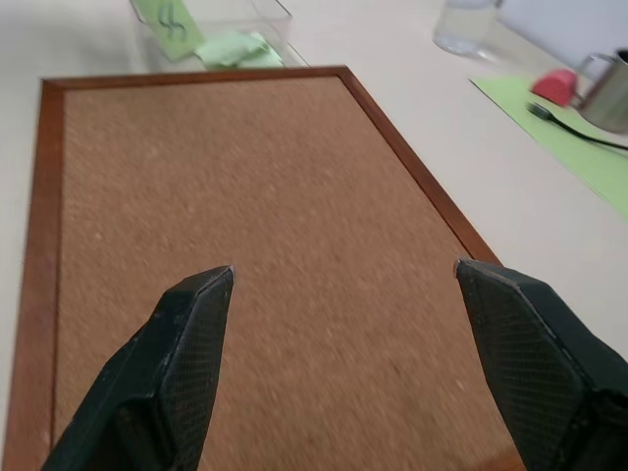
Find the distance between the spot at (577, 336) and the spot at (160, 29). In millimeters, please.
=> 448 millimeters
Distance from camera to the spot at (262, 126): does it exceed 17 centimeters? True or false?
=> true
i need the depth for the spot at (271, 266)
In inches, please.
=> 9.4 inches
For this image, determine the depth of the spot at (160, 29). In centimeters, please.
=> 39.5 centimeters
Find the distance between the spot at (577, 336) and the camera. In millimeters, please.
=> 65 millimeters
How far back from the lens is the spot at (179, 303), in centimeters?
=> 7.5 centimeters
